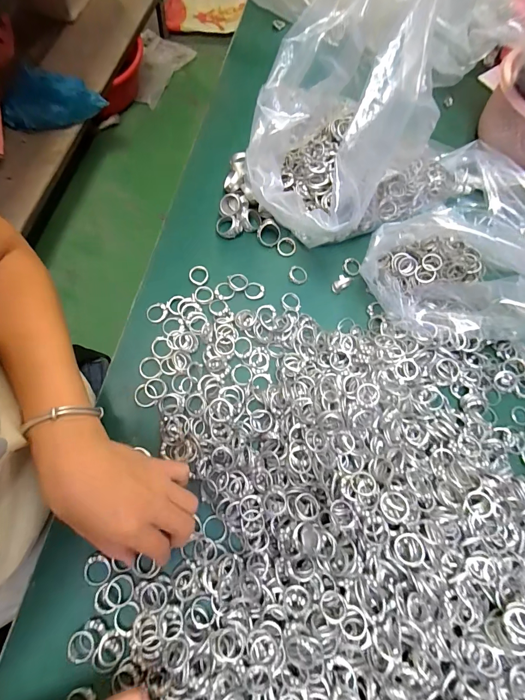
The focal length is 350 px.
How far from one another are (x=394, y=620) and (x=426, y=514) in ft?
0.266

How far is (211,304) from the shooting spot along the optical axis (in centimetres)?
37.7

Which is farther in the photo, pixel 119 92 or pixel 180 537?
pixel 119 92

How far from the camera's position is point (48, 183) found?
955 millimetres

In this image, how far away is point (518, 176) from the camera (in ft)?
1.450

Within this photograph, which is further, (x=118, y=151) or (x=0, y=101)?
(x=118, y=151)

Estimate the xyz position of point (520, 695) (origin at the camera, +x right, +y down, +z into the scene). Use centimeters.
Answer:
(18.0, 24.2, 28.6)

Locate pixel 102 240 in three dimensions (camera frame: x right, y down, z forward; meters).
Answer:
(-0.595, -0.411, 1.233)

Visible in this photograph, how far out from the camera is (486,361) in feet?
1.320

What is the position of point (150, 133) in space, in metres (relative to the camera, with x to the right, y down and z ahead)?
(-0.429, -0.823, 1.253)

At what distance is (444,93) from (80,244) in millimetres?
1137

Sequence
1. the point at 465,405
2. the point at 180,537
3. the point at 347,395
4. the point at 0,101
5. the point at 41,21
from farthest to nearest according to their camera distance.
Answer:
the point at 41,21 > the point at 0,101 > the point at 465,405 > the point at 347,395 > the point at 180,537

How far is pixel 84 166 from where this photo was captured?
1.192 metres

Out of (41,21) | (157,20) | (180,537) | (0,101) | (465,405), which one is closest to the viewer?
(180,537)

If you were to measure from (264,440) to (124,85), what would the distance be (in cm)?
128.9

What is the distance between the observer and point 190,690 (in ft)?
0.896

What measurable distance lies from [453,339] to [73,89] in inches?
44.15

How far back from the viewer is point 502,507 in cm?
33.2

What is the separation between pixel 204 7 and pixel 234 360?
1.679m

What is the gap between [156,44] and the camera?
4.172 ft

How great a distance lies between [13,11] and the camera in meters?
1.004

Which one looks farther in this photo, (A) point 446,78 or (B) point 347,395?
(A) point 446,78
